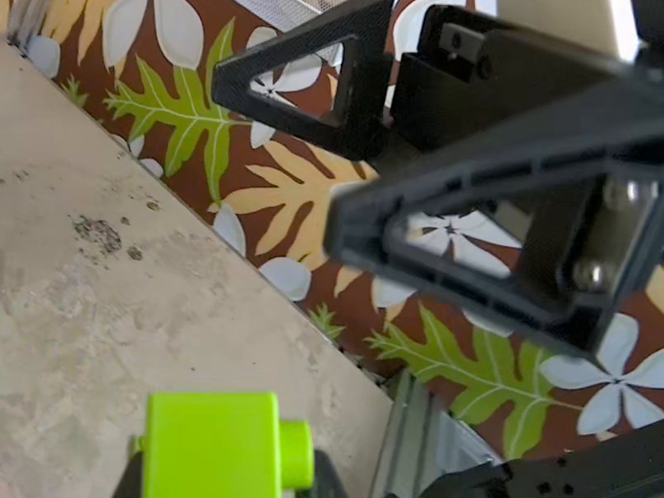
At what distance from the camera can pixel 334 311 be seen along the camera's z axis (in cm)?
79.1

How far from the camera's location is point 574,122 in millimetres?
136

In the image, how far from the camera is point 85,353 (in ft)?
1.53

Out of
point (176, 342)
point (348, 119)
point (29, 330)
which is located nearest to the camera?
point (348, 119)

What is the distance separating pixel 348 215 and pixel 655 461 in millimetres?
397

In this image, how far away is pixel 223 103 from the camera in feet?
0.66

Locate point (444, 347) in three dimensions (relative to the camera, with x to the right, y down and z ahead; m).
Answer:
(0.134, 0.112, 0.765)

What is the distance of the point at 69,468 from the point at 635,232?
0.40 metres

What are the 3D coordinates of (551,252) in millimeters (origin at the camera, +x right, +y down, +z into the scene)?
(54, 0, 155)

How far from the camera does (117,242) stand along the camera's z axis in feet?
1.91

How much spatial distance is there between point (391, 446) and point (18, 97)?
598mm

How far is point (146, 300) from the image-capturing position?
0.56 metres

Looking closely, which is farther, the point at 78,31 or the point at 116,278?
the point at 78,31

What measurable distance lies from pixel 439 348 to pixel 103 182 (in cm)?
46.9

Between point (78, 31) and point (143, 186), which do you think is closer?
point (143, 186)

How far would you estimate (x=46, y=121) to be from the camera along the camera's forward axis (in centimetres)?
64.1

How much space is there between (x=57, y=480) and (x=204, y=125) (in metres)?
0.48

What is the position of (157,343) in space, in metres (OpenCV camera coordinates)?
(-0.171, 0.086, 0.530)

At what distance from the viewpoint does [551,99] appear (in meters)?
0.17

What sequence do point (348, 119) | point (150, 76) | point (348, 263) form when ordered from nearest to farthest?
point (348, 263), point (348, 119), point (150, 76)

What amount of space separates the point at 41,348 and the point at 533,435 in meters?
0.59

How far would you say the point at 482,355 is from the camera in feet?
2.46

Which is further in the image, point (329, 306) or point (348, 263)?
point (329, 306)
